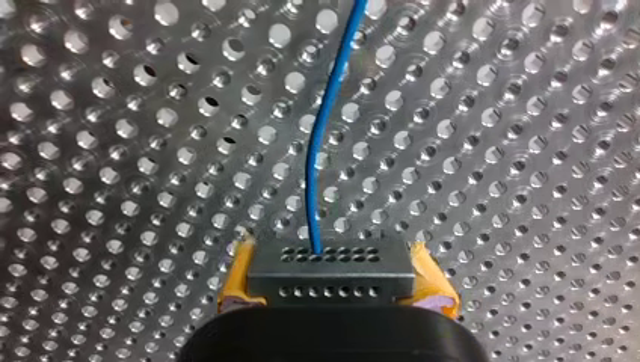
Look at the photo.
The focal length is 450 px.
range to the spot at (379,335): 7.8cm.
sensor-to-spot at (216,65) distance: 19.2cm.
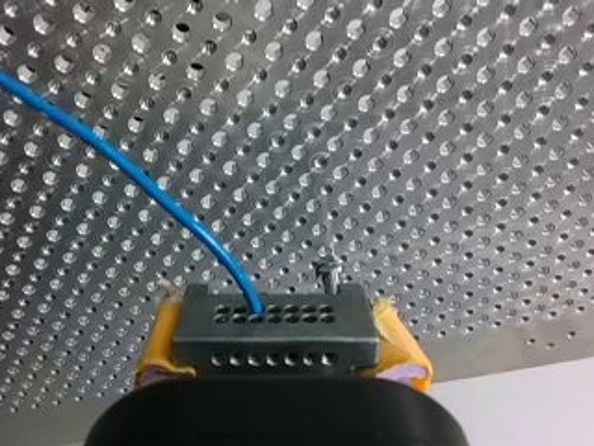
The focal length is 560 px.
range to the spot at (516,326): 43.3cm.
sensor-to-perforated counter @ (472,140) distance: 31.8cm.
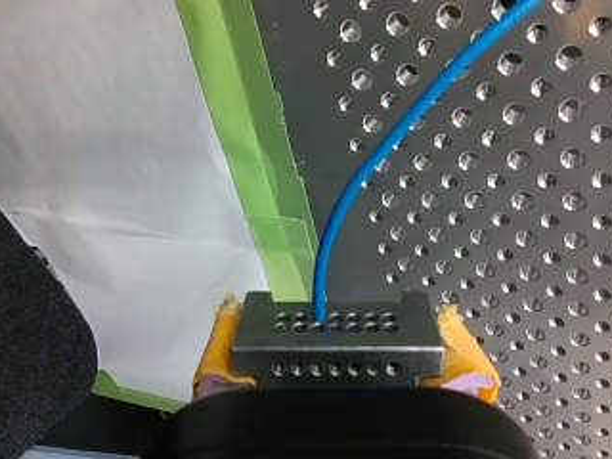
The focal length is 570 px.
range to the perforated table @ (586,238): 24.0cm.
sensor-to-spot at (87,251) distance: 46.4cm.
